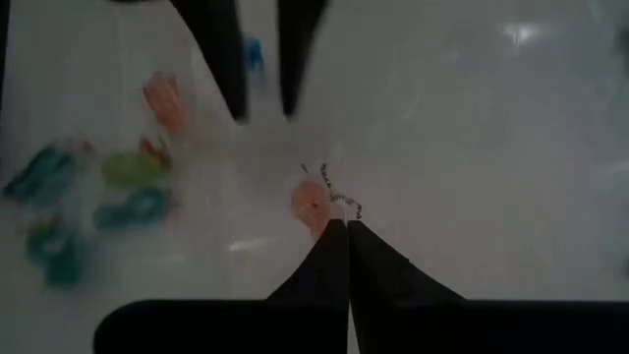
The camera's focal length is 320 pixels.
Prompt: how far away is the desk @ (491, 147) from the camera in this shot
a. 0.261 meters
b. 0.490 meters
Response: a

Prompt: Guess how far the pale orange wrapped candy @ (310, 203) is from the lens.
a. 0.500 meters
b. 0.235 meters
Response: b

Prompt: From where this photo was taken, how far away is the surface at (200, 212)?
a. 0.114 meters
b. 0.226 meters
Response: b

